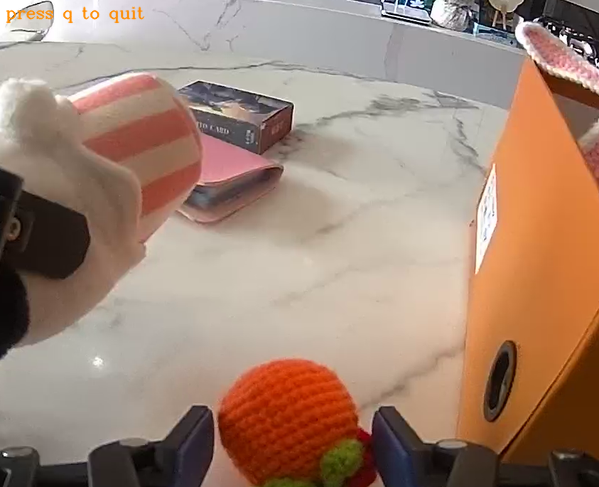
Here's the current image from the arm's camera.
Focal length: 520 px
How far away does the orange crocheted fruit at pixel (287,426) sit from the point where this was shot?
12.6 cm.
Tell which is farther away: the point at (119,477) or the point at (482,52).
The point at (482,52).
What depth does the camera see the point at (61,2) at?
147.7 cm.
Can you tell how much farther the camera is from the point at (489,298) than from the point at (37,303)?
8.4 cm.
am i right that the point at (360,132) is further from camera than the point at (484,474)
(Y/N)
Y.
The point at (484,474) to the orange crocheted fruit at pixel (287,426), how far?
5.6 cm.
